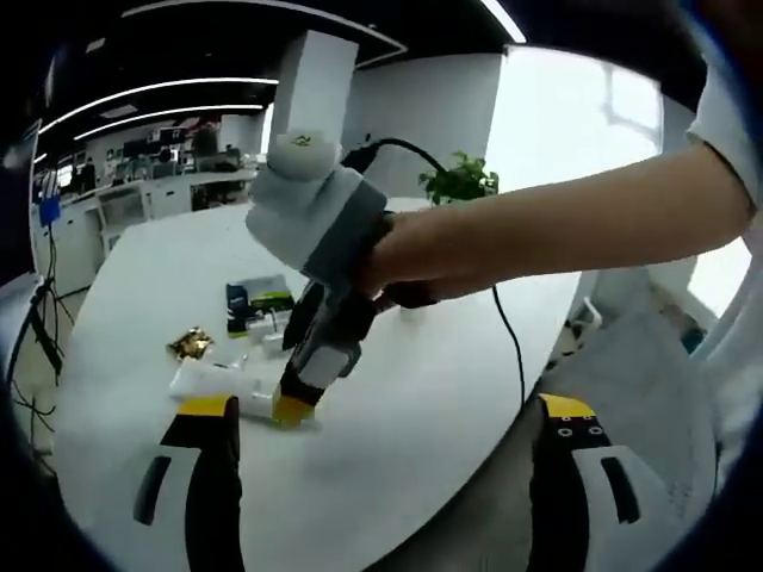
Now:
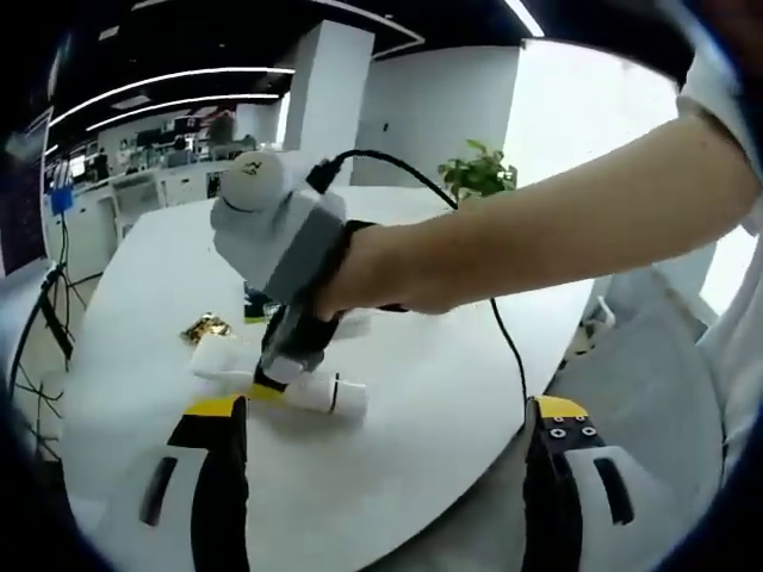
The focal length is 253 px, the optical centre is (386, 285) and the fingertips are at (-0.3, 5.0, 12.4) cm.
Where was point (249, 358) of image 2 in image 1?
[233, 372]
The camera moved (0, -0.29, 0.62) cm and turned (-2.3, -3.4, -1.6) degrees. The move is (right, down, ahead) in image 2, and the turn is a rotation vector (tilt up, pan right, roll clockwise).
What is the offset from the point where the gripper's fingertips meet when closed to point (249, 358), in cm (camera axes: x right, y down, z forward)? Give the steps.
Match in image 1: (233, 372)
Lens distortion: too large to triangulate
Depth by eye ≈ 22.5 cm
Right of the camera ≈ -14.1 cm
Down from the camera ≈ 7.5 cm
From the fingertips = (right, down, depth) - fingertips = (-14.1, 7.5, 22.5) - (-0.3, 5.0, 12.4) = (-13.8, 2.5, 10.1) cm
If I closed now, would that point be between the fingertips? no
